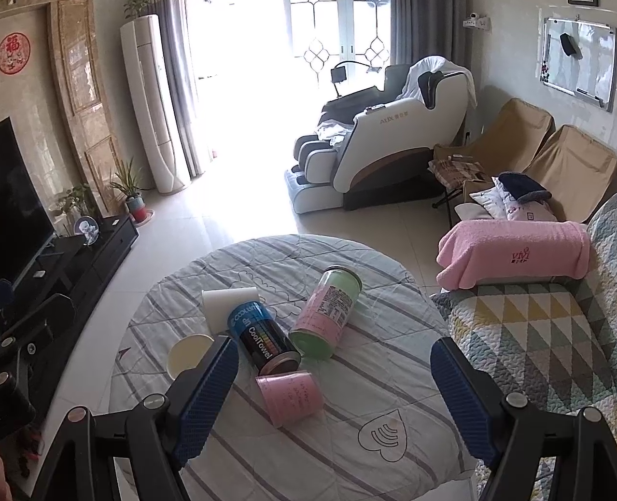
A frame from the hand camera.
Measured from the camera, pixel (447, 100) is 1.63 m away.
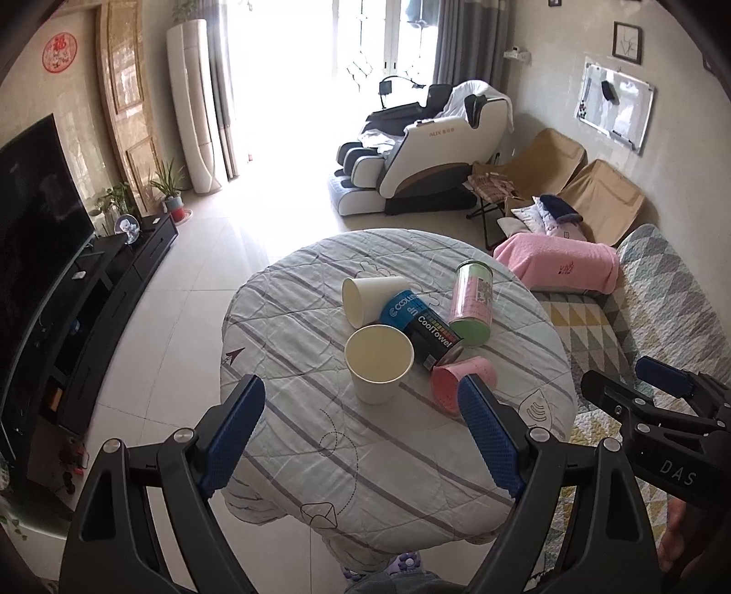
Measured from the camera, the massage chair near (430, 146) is 1.55 m away.
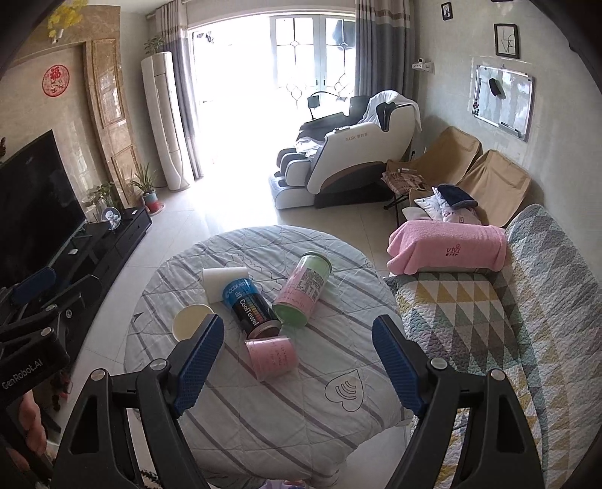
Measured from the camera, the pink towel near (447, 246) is 0.82 m away.
